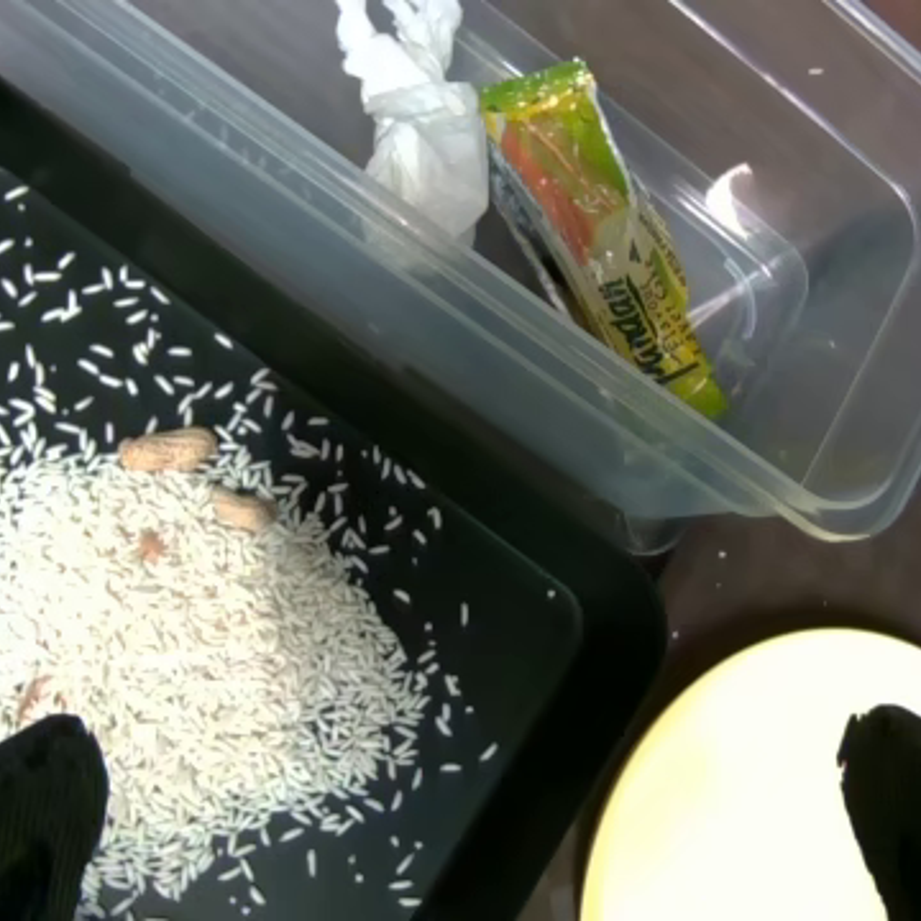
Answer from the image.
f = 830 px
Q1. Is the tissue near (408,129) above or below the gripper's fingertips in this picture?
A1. Above.

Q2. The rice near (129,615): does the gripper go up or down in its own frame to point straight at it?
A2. Down.

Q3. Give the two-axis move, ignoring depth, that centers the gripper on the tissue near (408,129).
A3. 1.7 centimeters left, then 5.2 centimeters up.

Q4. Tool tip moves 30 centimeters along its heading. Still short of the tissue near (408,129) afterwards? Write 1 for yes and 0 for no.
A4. 0

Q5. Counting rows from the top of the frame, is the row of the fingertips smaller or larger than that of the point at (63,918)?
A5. Smaller.

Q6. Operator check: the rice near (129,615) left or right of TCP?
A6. Left.

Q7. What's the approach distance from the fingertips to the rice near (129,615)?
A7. 12.5 centimeters.

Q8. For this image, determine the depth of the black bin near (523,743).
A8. 26.6 centimeters.

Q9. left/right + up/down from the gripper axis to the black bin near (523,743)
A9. 1.9 centimeters right, then 12.5 centimeters down.

